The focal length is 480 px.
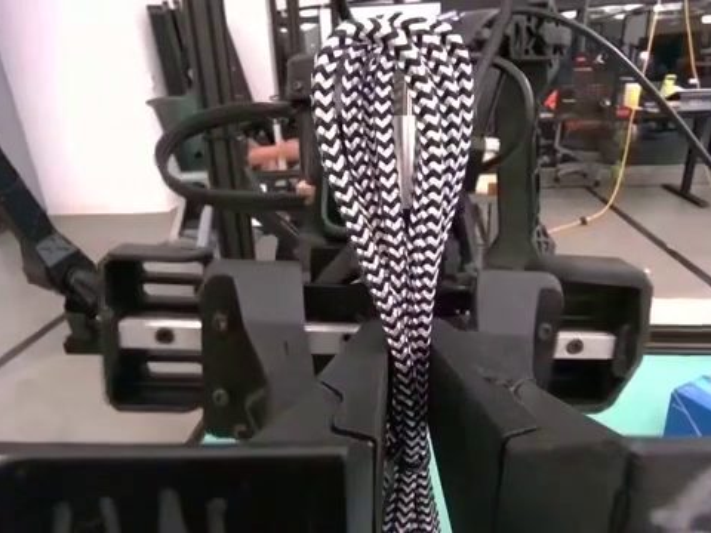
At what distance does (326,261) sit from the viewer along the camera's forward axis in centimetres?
16.0

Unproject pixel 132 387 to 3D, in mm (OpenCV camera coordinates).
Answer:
(-78, 42, 170)

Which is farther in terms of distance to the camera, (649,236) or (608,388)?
(649,236)

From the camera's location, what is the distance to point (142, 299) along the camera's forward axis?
6.40 inches

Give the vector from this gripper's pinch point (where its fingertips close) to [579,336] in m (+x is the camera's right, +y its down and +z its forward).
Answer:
(0.061, 0.006, 0.047)

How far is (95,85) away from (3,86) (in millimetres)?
758

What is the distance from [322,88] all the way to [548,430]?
0.065 meters

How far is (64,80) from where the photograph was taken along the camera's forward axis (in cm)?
384.3

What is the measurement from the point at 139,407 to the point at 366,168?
13.5cm

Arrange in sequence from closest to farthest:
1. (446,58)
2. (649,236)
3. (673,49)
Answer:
(446,58) → (649,236) → (673,49)

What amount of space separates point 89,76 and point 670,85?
4.367 metres

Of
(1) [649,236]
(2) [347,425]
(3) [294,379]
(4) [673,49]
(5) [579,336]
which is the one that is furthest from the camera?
(4) [673,49]

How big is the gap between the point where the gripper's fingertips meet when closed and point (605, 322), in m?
0.088

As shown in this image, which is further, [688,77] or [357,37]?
[688,77]

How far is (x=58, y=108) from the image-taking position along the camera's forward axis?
3.951 metres

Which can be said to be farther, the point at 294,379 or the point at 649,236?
the point at 649,236

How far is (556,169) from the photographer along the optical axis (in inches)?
154.95

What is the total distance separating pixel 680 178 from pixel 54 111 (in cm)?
518.4

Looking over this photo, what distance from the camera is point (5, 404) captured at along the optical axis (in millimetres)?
2162

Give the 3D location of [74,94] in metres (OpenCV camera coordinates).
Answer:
(-2.257, -1.389, 3.881)

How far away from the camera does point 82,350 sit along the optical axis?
719 mm

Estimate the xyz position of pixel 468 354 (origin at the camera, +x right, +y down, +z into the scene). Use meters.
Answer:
(0.020, 0.016, 0.085)

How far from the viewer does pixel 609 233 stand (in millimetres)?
3138

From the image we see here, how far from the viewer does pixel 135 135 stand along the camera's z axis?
13.056ft

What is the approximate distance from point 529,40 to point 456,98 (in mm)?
376

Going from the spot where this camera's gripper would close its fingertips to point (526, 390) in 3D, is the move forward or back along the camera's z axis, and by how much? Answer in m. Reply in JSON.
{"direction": "back", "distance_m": 0.038}

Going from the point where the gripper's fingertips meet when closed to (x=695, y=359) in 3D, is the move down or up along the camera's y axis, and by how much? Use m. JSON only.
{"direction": "down", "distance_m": 0.095}
